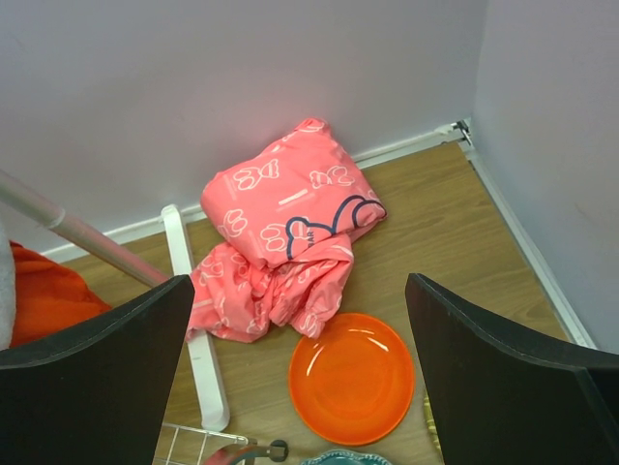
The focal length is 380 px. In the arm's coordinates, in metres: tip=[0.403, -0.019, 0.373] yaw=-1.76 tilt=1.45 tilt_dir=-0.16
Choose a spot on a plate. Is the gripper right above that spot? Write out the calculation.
Plate: pixel (351, 377)
Where the gripper would land: (378, 412)
Offset right in the image ≈ -0.029 m
Offset up in the image ≈ 0.041 m
Image right, in the arm's axes = (cos(yaw), sin(yaw)) = (cos(-1.76), sin(-1.76)) = (-0.188, -0.982)
Image up, in the arm's axes = (-sin(yaw), cos(yaw)) = (0.982, -0.188)
Move = offset right × image right + offset up × image up = -0.029 × (-0.188, -0.982) + 0.041 × (0.982, -0.188) = (0.046, 0.021) m
New position = tip + move = (0.403, -0.019) + (0.046, 0.021) = (0.449, 0.002) m
Distance to move = √(0.046² + 0.021²) = 0.051 m
Lined up (within 0.02 m)? 0.051 ≥ 0.02, so no
